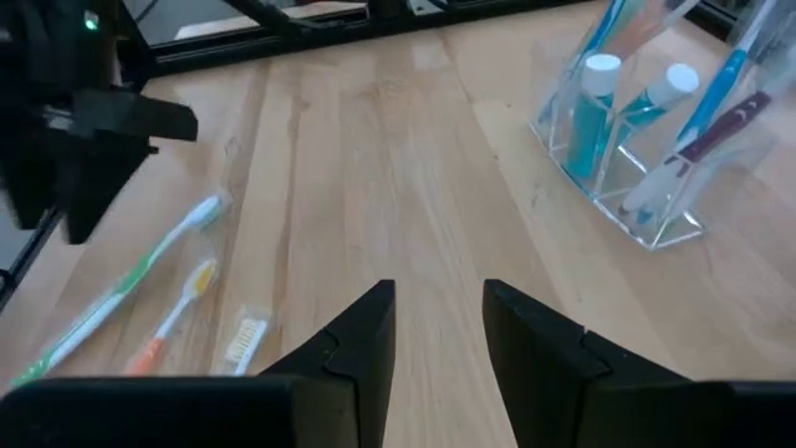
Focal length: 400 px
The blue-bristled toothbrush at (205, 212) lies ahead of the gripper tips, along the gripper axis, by 236 millimeters.
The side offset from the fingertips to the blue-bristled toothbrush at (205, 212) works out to 180 millimeters left.
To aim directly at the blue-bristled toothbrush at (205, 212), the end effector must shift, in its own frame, down.
